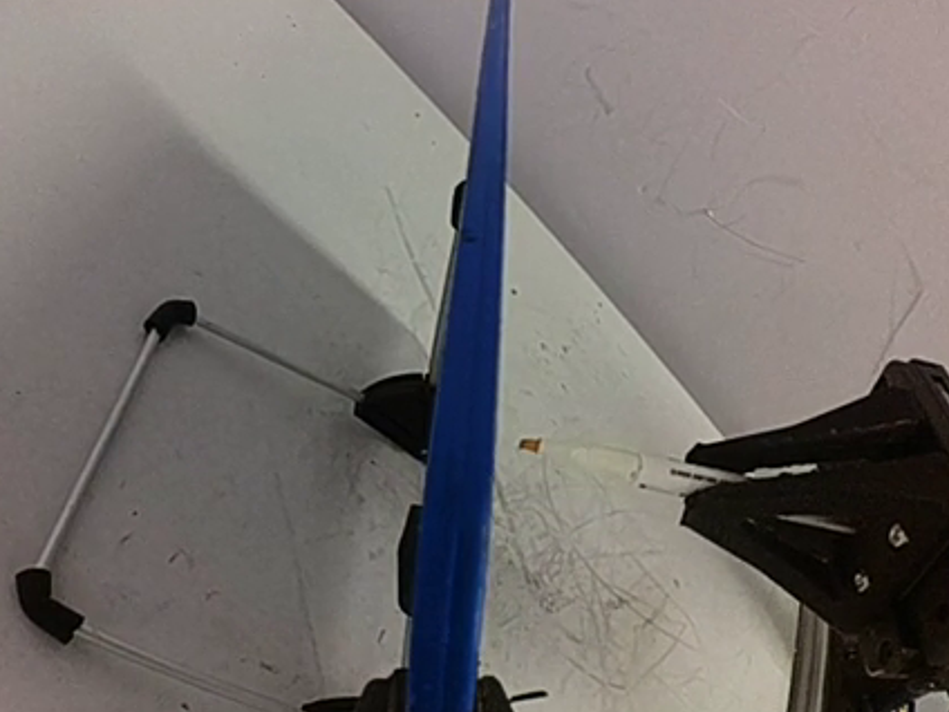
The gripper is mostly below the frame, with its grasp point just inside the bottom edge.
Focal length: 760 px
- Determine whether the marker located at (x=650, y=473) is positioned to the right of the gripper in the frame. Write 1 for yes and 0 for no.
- 1
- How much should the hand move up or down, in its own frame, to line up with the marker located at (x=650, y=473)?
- down: 4.3 cm
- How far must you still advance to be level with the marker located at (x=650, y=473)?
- 10.7 cm
